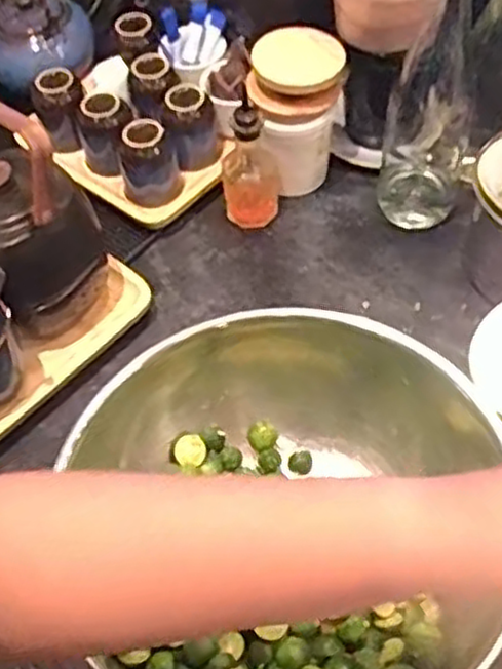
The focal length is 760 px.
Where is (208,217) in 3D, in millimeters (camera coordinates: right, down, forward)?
(-45, -121, 817)

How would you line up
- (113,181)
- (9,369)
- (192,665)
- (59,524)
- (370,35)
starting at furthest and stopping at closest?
1. (113,181)
2. (370,35)
3. (9,369)
4. (192,665)
5. (59,524)

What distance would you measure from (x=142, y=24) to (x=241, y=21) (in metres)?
0.109

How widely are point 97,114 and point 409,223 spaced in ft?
1.116

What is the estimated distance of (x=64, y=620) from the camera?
1.064 ft

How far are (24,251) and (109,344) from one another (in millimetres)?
117

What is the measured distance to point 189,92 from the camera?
0.802m

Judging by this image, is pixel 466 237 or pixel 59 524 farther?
pixel 466 237

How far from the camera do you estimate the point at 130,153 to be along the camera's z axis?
2.568ft

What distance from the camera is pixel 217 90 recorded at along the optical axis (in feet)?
2.792

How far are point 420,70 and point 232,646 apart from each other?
0.523 metres

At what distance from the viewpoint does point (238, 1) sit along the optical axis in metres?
0.834

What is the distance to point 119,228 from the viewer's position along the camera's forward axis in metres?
0.794

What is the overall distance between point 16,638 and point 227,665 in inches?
7.31

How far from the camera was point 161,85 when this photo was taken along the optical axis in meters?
0.813

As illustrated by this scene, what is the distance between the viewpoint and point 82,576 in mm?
320

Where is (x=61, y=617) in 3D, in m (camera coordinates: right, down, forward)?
(-0.084, 0.125, 0.324)

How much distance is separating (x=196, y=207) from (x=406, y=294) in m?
0.238

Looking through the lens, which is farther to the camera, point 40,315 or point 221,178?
point 221,178

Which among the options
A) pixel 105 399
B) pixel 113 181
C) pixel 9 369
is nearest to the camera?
pixel 105 399

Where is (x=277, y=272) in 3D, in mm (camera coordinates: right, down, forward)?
(27, -61, 787)

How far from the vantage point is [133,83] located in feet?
2.727

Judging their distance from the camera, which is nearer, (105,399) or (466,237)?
(105,399)
